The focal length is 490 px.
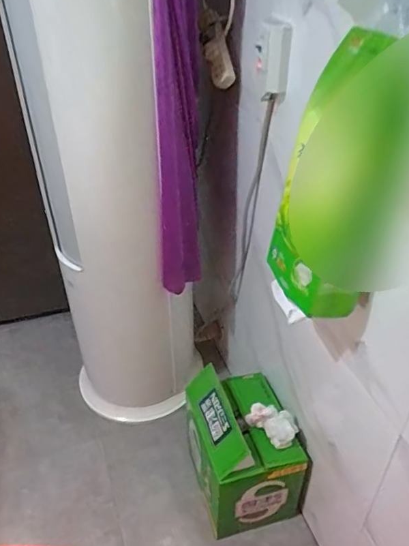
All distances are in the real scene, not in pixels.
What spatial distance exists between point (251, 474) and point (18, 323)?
109.8 centimetres

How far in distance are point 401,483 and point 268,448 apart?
348 mm

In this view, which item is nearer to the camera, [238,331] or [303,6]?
[303,6]

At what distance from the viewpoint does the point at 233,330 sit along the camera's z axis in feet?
4.964

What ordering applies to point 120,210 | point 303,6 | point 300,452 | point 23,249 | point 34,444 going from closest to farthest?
point 303,6
point 300,452
point 120,210
point 34,444
point 23,249

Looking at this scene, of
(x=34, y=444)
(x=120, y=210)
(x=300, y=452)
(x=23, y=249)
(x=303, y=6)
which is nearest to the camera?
(x=303, y=6)

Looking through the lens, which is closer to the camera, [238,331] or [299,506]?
[299,506]

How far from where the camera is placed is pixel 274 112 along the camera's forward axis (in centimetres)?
95.4

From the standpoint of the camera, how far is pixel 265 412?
3.648ft

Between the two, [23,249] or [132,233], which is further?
[23,249]

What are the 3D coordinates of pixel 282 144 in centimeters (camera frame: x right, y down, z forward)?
(16.0, -26.1, 102.8)

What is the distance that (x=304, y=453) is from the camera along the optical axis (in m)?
1.065

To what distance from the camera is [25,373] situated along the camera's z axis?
5.173ft

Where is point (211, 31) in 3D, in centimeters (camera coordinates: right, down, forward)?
(1.4, -49.6, 104.3)

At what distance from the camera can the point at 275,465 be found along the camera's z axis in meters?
1.066

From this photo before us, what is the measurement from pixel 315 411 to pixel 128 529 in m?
0.570

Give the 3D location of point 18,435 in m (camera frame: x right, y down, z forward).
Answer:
(-0.545, 0.477, 1.404)

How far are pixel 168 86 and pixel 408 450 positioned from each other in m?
0.801

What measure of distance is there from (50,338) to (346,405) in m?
1.057

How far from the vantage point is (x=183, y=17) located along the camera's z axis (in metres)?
1.017

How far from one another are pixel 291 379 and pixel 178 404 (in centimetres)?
44.9

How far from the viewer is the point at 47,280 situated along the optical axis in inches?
68.72

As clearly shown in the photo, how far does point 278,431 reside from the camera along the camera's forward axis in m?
1.079
